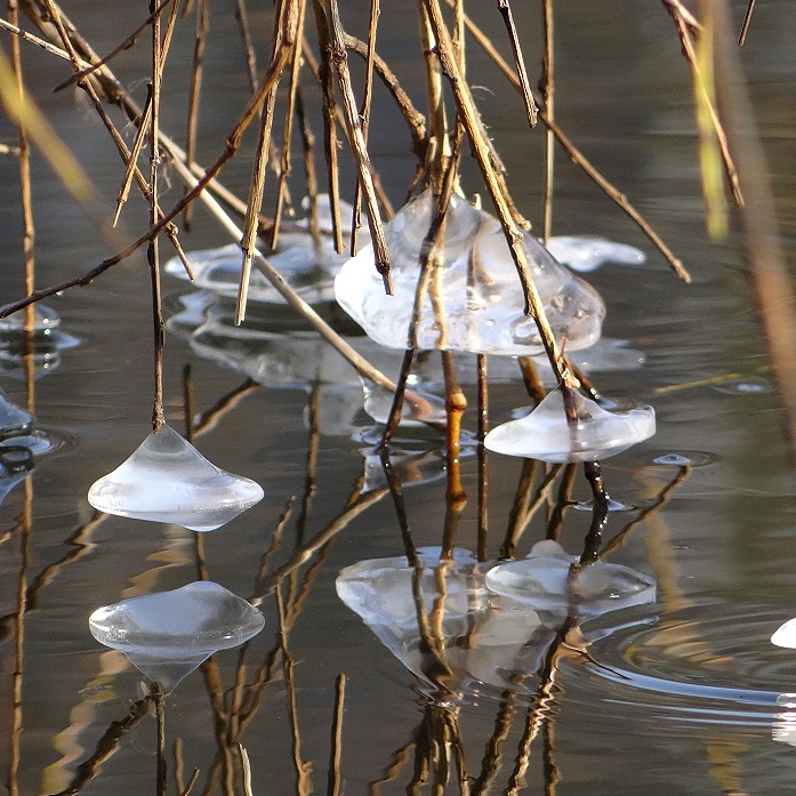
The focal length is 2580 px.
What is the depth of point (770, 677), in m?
0.676
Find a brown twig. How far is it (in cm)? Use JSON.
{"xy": [584, 160], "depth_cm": 86.2}
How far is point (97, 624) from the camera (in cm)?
71.2
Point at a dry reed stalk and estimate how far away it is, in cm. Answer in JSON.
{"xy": [190, 175], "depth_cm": 83.9}
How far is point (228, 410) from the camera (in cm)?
88.4
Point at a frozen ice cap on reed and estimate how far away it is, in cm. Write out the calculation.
Pixel: (465, 288)
Edges: (342, 270), (604, 308)
Size in the image = sqrt((604 - 342)^2 + (308 - 270)^2) = 265 px
Real size ≈ 8.4 cm
Distance from the camera = focal length * real size / size in the image = 2580 * 8.4 / 265 = 81.8 cm
